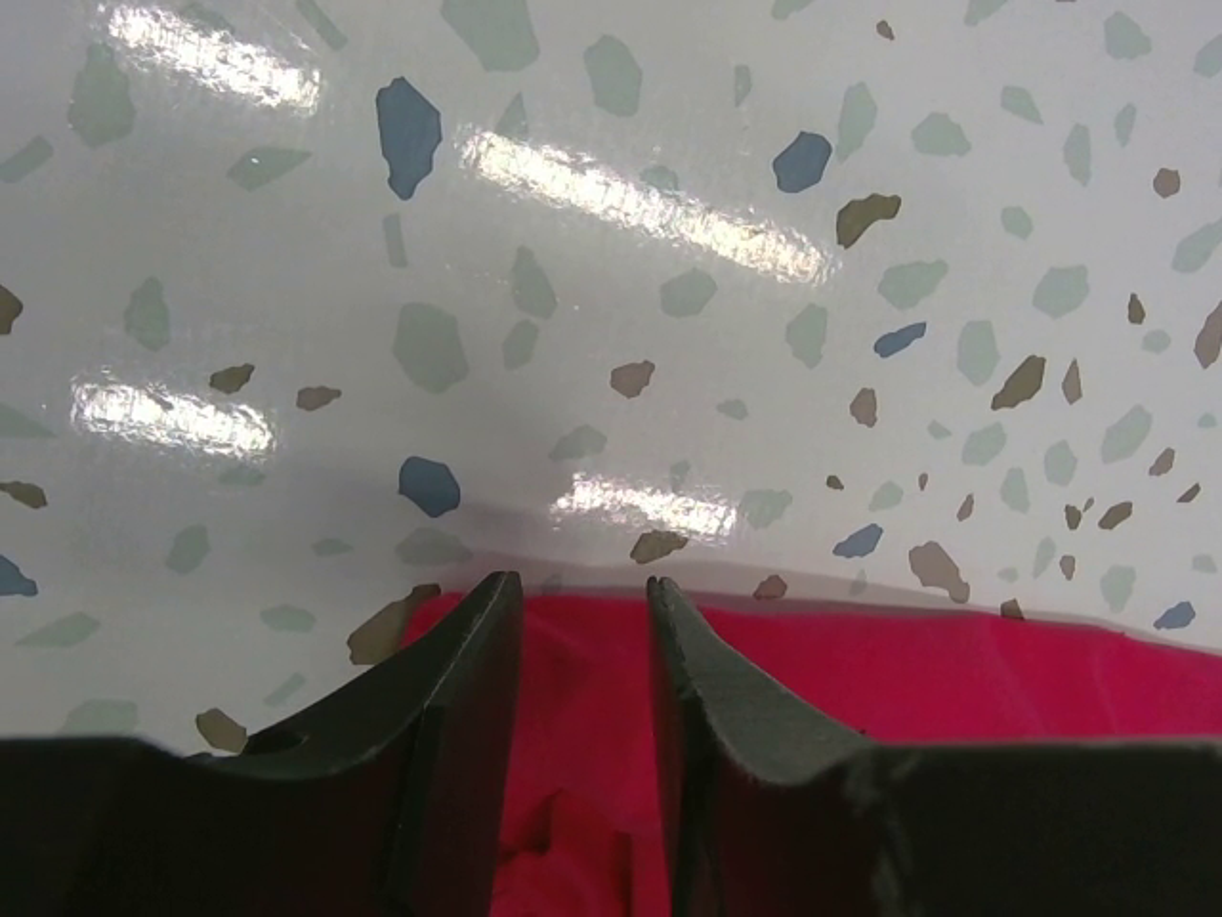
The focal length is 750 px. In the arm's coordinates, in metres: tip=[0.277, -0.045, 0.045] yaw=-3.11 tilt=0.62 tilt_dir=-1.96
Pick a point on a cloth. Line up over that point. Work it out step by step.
Cloth: at (905, 677)
Spot straight below the gripper: (546, 525)
Offset right in the picture ≈ 0.094 m
Offset up in the picture ≈ -0.047 m
Picture right, in the arm's axes = (cos(yaw), sin(yaw)) = (cos(-3.11), sin(-3.11)) = (-1.000, -0.032)
Picture up, in the arm's axes = (-sin(yaw), cos(yaw)) = (0.032, -1.000)
Move = offset right × picture right + offset up × picture up = 0.094 × (-1.000, -0.032) + (-0.047) × (0.032, -1.000) = (-0.096, 0.044) m
New position = tip + move = (0.277, -0.045) + (-0.096, 0.044) = (0.181, -0.001) m
Distance to move = √((-0.096)² + 0.044²) = 0.106 m
Lined up before moving (within 0.02 m)? 0.106 ≥ 0.02, so no
